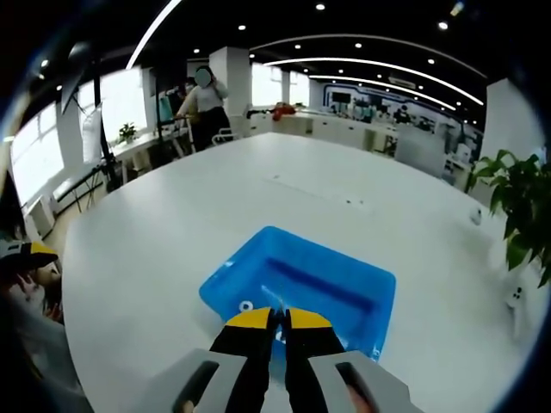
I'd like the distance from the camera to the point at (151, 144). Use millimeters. 1481 mm
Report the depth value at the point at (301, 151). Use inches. 27.8 in
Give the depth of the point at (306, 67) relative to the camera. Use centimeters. 418.7 cm
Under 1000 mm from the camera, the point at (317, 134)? No
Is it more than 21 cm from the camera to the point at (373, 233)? Yes
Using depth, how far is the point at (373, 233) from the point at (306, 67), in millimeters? 6190 mm
